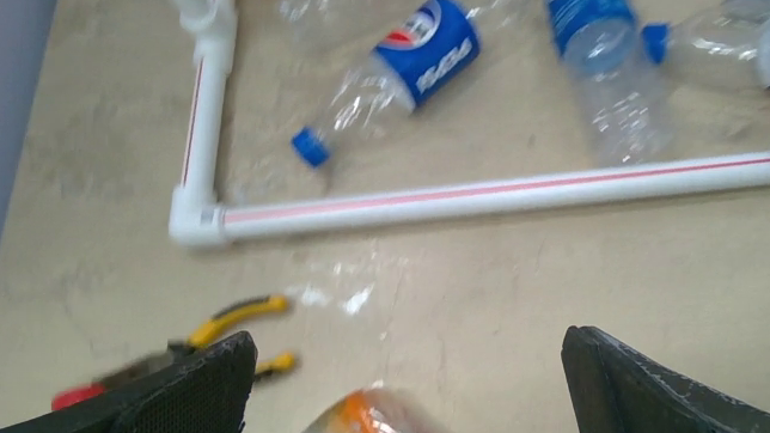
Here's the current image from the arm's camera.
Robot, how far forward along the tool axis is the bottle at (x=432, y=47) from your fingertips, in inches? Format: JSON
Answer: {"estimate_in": 12.1}
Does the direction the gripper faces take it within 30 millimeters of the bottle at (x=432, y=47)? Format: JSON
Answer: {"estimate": false}
